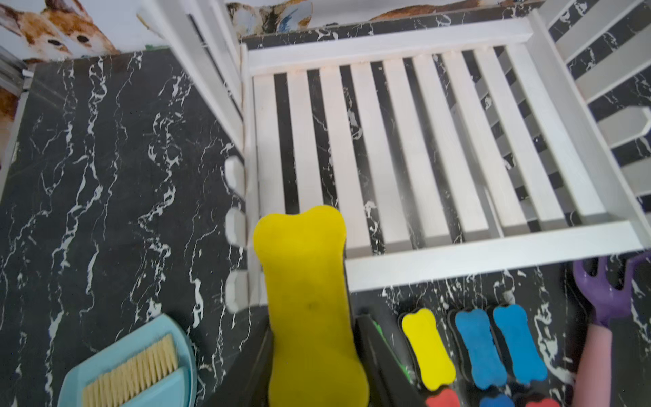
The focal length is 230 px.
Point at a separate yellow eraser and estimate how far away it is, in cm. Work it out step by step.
Position in the image: (437, 369)
Endpoints: (415, 354), (442, 343)
Size in the image = sqrt((442 - 415)^2 + (354 - 343)^2) = 29 px
Physical size ≈ 3.3 cm
Distance from the camera = focal length * physical size / size in the image = 230 * 3.3 / 29 = 26.2 cm
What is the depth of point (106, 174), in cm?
33.6
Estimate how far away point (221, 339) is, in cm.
27.3
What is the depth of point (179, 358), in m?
0.262
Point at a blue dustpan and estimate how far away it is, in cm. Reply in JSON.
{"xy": [173, 392], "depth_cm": 24.7}
